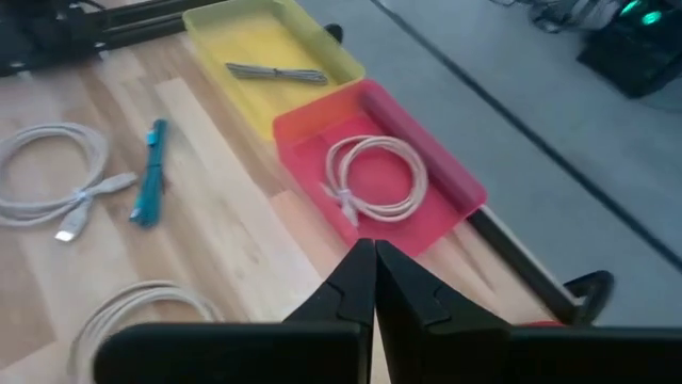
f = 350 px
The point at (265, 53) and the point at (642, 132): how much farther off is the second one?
roughly 58 inches
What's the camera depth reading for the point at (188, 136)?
roughly 20 inches
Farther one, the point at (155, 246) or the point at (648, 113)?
the point at (648, 113)
